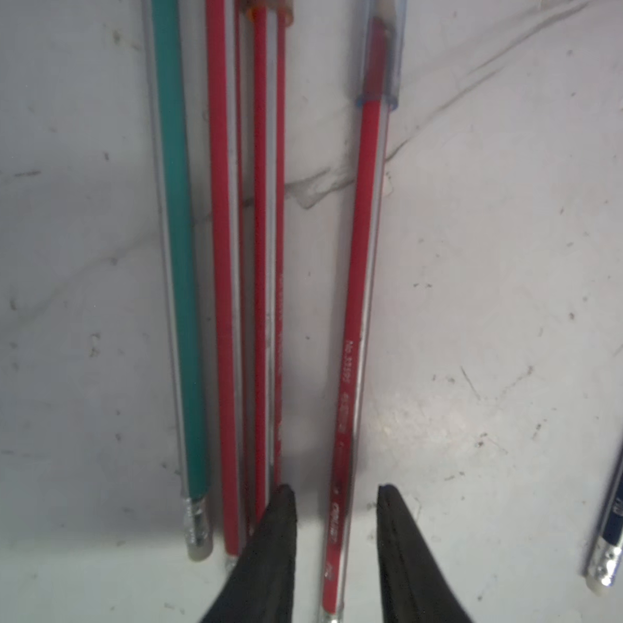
Is the capped pencils seen at <228, 269> still farther away than 4.6 centimetres along the line the tool tip is pointing? Write 1 for yes and 0 for no.
0
Quick one: lateral offset from the jaws to the capped pencils seen at <228, 269>?
3 centimetres left
In the gripper's camera frame: up or down to point at the capped pencils seen at <228, 269>?
Up
